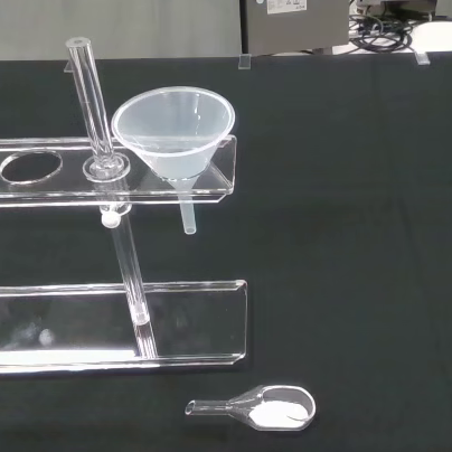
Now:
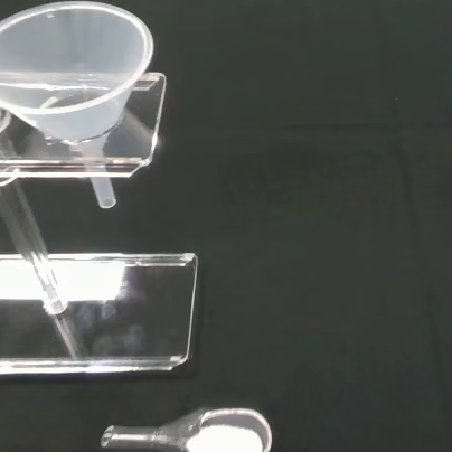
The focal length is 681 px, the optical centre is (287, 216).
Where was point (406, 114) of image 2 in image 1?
[407, 175]
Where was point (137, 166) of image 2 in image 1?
[222, 194]
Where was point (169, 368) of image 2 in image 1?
[231, 363]
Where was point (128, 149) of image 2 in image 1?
[213, 185]
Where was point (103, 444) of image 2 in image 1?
[187, 413]
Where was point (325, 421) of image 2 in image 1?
[354, 398]
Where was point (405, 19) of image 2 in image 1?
[402, 104]
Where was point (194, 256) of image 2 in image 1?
[244, 282]
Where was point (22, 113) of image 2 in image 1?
[146, 155]
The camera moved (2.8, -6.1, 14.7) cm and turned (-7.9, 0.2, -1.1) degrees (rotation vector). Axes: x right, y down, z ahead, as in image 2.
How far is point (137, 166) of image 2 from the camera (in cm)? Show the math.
In image 1: (222, 194)
Lens distortion: small
With the camera's turn undone = (222, 194) rotated by (7.9, -0.2, 1.1) degrees = (220, 98)
Shift in x = 220 - 137 = 83 px
Pixels from centre = 220 - 287 = -67 px
Depth = (focal length * move right - pixels from centre * move ahead) / shift = (681 * 2.8 - (-67) * 14.7) / 83 = (1906.8 - (-984.9)) / 83 = 2891.7 / 83 = 34.8 cm
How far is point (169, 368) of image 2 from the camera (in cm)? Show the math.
In image 1: (231, 363)
Lens distortion: small
With the camera's turn undone = (231, 363) rotated by (7.9, -0.2, 1.1) degrees = (228, 266)
Shift in y = 266 - 368 = -102 px
Pixels from centre = 266 - 216 = 50 px
Depth = (focal length * move down - pixels from centre * move ahead) / shift = (681 * (-6.1) - 50 * 14.7) / (-102) = (-4154.1 - 735) / (-102) = -4889.1 / (-102) = 47.9 cm
